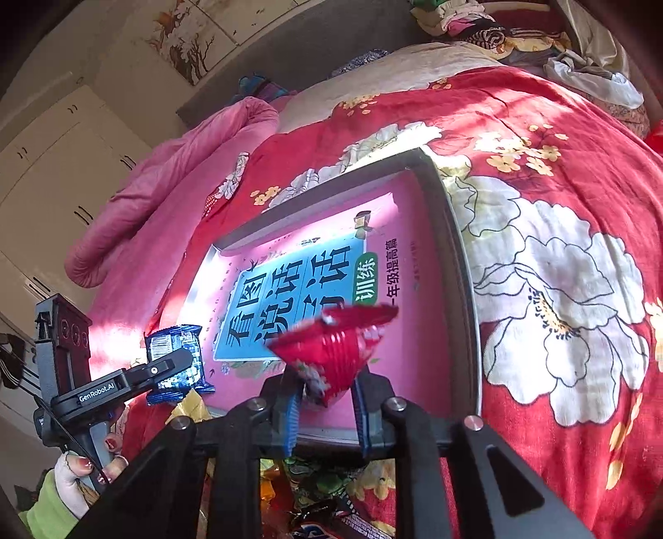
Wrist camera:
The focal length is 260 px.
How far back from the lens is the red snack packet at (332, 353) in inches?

About 2.9 in

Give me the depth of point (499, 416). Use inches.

About 3.6 in

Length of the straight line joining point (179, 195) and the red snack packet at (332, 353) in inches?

About 27.4 in

